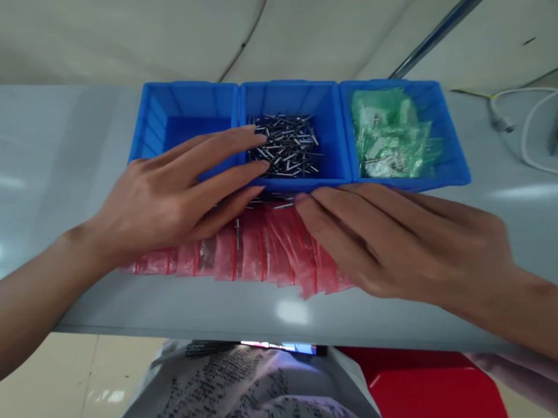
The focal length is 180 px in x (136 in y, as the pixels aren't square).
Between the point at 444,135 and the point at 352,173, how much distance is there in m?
0.106

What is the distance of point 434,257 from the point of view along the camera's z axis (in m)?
0.100

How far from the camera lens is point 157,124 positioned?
17.6cm

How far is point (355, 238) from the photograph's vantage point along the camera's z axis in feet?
0.389

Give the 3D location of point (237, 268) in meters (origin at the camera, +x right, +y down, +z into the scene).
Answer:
(-0.038, 0.073, 0.165)

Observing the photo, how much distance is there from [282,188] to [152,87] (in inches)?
7.55

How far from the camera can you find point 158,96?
0.560 ft

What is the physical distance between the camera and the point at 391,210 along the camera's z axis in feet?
0.382

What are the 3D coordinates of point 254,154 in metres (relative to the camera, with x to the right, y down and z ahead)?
(-0.028, -0.083, 0.210)

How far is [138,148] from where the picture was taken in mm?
142

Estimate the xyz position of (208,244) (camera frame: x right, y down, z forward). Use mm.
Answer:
(-69, 46, 170)

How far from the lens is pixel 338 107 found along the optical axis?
193 millimetres

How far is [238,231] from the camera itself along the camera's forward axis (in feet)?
0.582

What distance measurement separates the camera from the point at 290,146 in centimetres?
21.4
